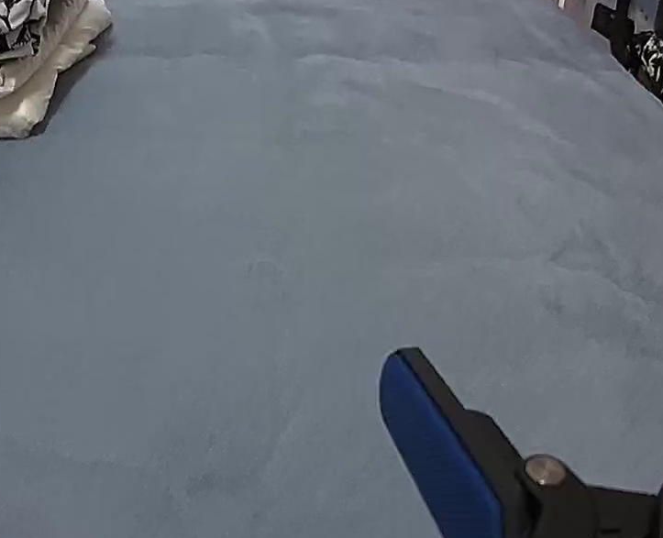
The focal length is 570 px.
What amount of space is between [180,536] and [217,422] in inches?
2.97

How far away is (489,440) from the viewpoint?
0.093m

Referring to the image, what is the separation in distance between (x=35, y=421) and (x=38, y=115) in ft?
1.188

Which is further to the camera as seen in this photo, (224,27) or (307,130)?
(224,27)

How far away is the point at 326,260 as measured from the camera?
431mm

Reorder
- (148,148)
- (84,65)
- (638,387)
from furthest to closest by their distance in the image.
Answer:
(84,65)
(148,148)
(638,387)

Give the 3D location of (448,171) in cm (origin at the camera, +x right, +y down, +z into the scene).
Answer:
(11.5, -8.9, 52.6)

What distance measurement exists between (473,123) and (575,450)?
1.234 ft

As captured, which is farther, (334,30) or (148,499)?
(334,30)

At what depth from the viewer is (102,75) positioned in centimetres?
61.7

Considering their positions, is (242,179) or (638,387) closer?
(638,387)

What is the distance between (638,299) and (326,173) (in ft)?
0.995

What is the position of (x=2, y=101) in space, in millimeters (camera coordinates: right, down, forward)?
(-345, -176, 501)

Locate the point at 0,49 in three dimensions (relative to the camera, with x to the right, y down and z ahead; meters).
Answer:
(-0.323, -0.218, 0.456)

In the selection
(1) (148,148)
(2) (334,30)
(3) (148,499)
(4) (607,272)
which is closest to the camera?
(3) (148,499)

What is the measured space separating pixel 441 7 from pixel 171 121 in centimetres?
51.1

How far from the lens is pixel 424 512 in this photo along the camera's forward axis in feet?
0.976

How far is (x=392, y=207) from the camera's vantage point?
484 mm

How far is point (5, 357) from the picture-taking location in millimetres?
336

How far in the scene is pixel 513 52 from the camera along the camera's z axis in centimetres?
72.7

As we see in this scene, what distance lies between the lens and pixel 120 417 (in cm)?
31.8

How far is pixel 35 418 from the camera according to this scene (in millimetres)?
309

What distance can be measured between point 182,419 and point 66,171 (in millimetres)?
295
